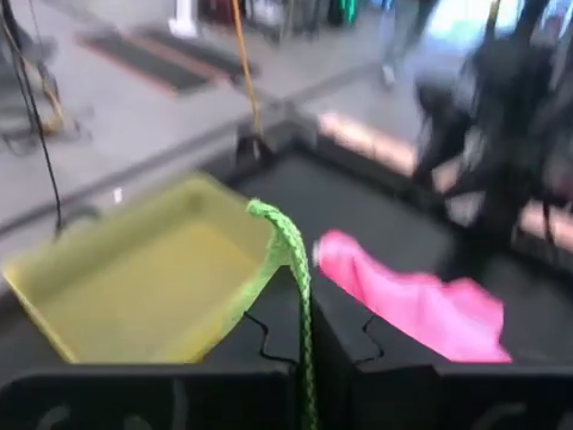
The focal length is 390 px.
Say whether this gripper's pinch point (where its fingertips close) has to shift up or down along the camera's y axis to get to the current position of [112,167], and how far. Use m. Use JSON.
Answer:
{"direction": "up", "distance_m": 0.291}

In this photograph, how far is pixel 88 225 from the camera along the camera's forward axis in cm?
42.5

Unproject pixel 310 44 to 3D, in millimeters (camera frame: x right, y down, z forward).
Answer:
(285, -2045, 4675)

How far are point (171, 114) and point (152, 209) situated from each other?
8.201ft

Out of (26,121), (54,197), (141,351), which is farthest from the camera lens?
(26,121)

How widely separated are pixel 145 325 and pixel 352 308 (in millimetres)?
392

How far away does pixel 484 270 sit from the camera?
1.944 feet

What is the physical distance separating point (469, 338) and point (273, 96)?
3117 millimetres

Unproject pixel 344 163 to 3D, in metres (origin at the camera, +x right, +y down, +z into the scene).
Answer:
(0.109, -0.099, 0.746)

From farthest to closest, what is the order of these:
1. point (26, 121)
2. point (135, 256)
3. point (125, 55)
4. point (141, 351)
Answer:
point (125, 55)
point (26, 121)
point (135, 256)
point (141, 351)

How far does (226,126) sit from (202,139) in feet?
0.874

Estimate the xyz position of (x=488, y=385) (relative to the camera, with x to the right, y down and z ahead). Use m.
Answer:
(0.019, 0.016, 0.036)

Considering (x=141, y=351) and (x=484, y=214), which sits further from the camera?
(x=484, y=214)

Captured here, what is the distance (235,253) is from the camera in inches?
20.59

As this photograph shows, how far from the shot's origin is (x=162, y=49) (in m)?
3.791

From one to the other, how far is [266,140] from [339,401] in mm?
679

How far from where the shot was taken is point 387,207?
679mm

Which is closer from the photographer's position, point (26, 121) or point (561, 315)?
point (561, 315)

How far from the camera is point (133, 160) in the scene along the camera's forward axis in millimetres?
2243

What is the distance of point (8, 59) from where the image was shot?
2804 mm

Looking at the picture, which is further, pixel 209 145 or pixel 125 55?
pixel 125 55

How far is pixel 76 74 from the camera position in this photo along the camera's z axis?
3056 mm

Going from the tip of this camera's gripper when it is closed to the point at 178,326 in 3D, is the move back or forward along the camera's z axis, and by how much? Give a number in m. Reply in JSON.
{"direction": "forward", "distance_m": 0.314}

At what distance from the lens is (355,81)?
3.876 m

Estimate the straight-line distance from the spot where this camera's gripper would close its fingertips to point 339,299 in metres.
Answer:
0.028

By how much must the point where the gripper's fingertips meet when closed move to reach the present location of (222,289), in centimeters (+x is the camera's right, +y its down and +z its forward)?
(-8.3, 7.2, 36.4)
